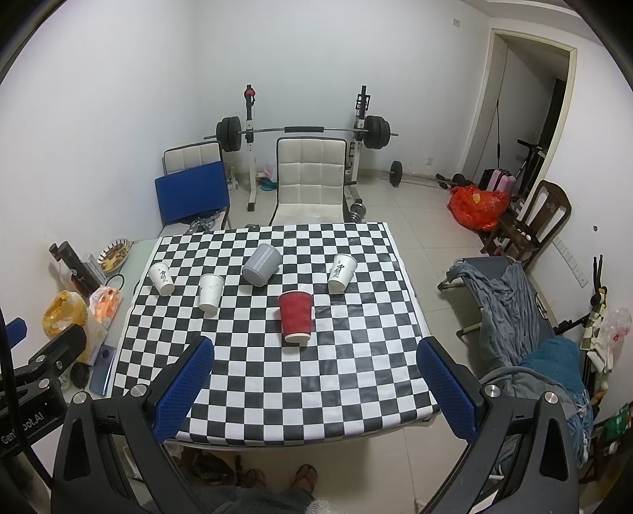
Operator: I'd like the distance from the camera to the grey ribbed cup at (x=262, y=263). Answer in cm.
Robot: 63.7 centimeters
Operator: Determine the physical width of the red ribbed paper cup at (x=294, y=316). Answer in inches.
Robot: 2.8 inches
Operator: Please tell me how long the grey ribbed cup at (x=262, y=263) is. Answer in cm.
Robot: 12.2 centimeters
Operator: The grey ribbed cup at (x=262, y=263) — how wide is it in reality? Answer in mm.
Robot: 82 millimeters
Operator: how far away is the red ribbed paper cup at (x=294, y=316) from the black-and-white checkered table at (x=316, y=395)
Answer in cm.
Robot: 18.7 centimeters
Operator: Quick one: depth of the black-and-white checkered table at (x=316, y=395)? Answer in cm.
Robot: 48.3 centimeters
